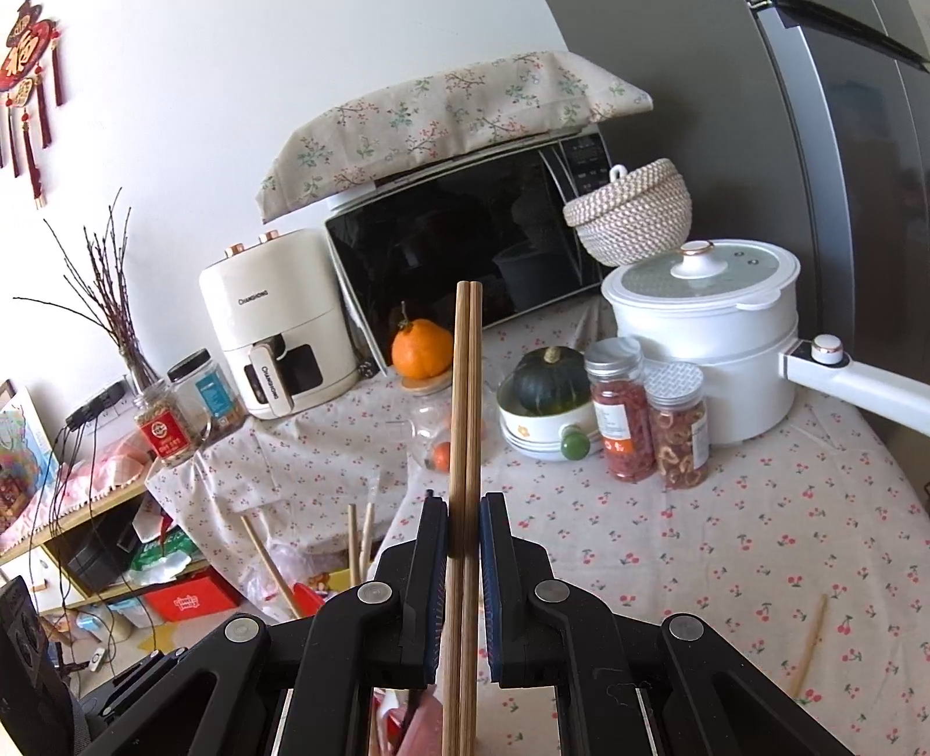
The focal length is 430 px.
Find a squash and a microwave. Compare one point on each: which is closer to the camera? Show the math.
Squash: at (421, 348), depth ~ 52.2 cm
Microwave: at (476, 216), depth ~ 60.3 cm
Compare the depths: 52.2 < 60.3
Closer to the camera: squash
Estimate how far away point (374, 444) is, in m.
0.734
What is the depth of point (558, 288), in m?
0.675
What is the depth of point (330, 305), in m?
0.704
